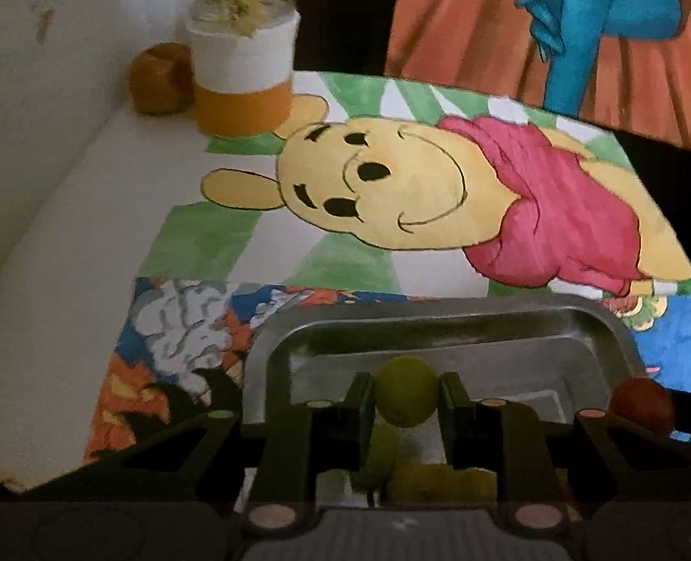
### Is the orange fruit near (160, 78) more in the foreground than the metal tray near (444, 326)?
no

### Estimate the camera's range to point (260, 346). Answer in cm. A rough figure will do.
22 centimetres

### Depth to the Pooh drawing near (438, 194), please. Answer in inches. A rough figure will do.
12 inches

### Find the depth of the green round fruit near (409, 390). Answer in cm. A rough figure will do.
15 centimetres

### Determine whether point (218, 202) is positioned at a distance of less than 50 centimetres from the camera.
yes

